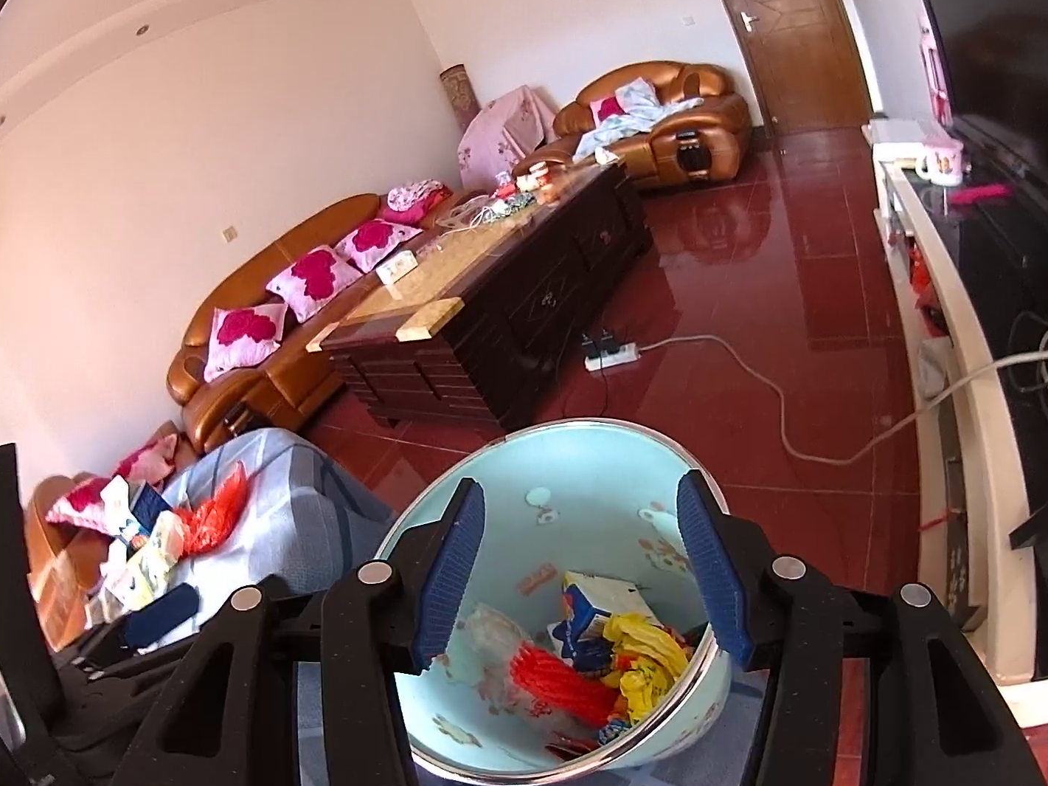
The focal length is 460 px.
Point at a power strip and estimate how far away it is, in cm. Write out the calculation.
Location: (628, 353)
Edge pixels: (585, 367), (638, 349)
Apparent span = sqrt((638 - 585)**2 + (367 - 349)**2) = 56 px
Real span ~ 17.1 cm
Distance = focal length * real span / apparent span = 460 * 17.1 / 56 = 140.5 cm
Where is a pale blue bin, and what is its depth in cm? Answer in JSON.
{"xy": [580, 493], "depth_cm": 32.2}
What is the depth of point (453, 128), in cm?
374.1
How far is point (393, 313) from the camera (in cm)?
123.2
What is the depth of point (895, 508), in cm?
67.0
